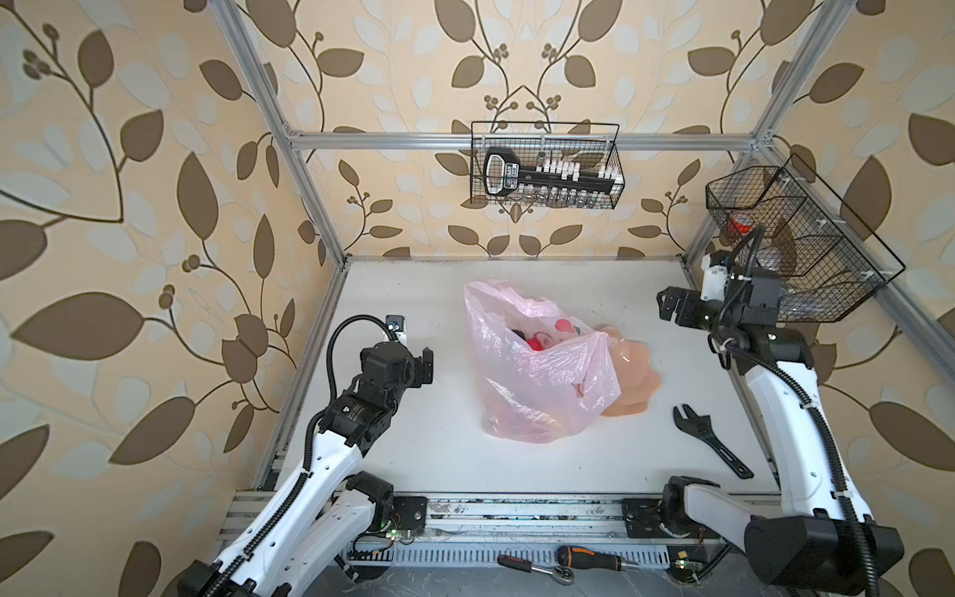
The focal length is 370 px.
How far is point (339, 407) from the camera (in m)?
0.55
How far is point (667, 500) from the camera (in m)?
0.68
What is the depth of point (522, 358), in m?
0.73
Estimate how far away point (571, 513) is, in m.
0.76
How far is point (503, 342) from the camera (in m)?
0.74
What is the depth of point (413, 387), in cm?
71.7
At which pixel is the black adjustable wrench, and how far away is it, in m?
(691, 424), 0.872 m
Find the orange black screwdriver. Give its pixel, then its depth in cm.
(569, 555), 68.6 cm
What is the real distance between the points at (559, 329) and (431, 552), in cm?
53.0
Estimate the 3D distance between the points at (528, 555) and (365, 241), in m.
0.98
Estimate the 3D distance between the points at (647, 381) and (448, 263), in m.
0.69
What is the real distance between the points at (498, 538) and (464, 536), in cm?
7.0
